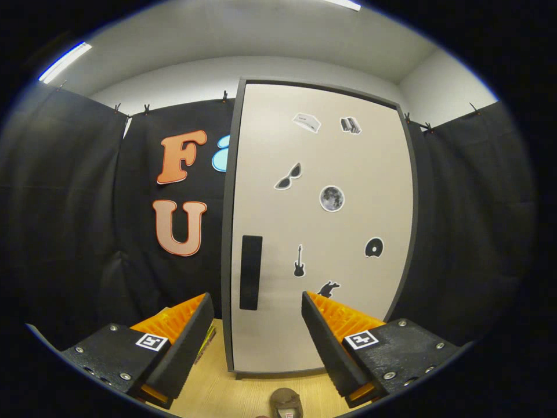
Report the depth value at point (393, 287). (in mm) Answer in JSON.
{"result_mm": 311}
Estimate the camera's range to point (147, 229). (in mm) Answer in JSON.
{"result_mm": 817}
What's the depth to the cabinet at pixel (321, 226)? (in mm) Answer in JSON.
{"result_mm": 304}
